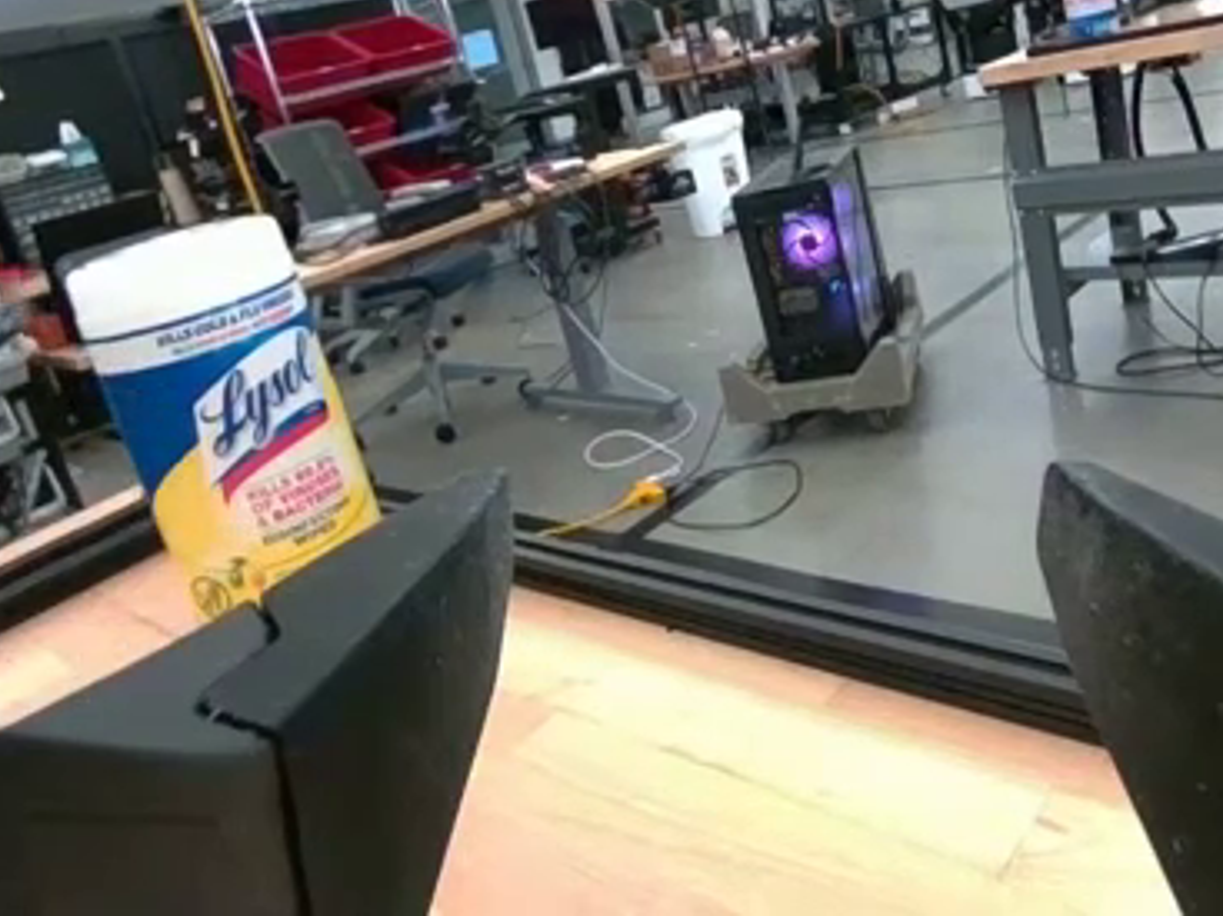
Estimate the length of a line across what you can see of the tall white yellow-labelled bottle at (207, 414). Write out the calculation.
Physical size ≈ 9.8 cm
Edge pixels: (127, 445), (326, 370)
Size in pixels = √((326 - 127)² + (445 - 370)²) = 213 px
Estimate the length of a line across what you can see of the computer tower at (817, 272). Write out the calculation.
Physical size ≈ 49.3 cm
Edge pixels: (794, 173), (841, 374)
Size in pixels = √((841 - 794)² + (374 - 173)²) = 206 px
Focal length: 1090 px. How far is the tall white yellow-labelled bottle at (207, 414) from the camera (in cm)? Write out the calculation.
Distance = focal length × physical size / size in pixels = 1090 × 9.8 / 213 = 50.2 cm
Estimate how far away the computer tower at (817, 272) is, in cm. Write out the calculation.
Distance = focal length × physical size / size in pixels = 1090 × 49.3 / 206 = 260.9 cm
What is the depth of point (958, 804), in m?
0.336
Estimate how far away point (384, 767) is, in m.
0.073
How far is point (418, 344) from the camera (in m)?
3.847
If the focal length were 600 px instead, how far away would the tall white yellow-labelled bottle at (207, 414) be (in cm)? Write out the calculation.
Distance = focal length × physical size / size in pixels = 600 × 9.8 / 213 = 27.6 cm
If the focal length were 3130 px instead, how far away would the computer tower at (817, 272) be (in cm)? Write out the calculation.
Distance = focal length × physical size / size in pixels = 3130 × 49.3 / 206 = 749.1 cm
